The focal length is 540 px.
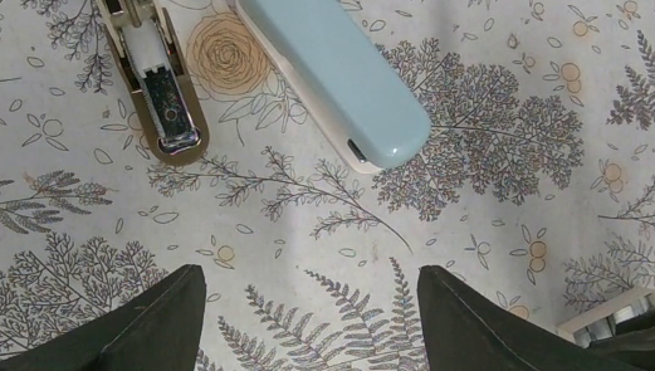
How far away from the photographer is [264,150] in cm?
25.7

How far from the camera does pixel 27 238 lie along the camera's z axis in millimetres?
235

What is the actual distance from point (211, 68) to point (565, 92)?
0.18 m

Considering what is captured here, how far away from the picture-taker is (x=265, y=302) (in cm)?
25.7

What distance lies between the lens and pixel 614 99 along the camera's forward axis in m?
0.30

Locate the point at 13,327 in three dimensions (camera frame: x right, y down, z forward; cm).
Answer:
(-13.9, 6.3, 23.4)

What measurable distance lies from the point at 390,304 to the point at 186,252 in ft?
0.34

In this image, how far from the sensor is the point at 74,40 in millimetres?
239

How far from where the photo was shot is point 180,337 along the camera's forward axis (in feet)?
0.39

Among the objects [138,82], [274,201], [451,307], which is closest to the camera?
[451,307]

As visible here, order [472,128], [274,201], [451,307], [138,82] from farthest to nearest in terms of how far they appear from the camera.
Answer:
1. [472,128]
2. [274,201]
3. [138,82]
4. [451,307]

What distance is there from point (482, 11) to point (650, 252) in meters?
0.16

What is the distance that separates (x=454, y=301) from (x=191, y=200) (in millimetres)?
164

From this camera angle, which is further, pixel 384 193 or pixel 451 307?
pixel 384 193

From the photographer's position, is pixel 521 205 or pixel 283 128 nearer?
pixel 283 128

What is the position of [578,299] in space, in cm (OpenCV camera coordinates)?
(13.7, 6.2, 29.3)

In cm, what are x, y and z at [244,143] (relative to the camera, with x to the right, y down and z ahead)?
(-3.9, -1.9, 25.4)

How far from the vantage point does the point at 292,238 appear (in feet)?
0.85

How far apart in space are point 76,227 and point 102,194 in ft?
0.06

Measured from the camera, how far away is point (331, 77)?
8.40 inches

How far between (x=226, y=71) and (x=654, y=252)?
0.25 metres

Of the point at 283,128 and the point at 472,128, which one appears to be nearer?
the point at 283,128

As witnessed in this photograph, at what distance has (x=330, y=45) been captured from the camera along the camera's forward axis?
21.5 centimetres
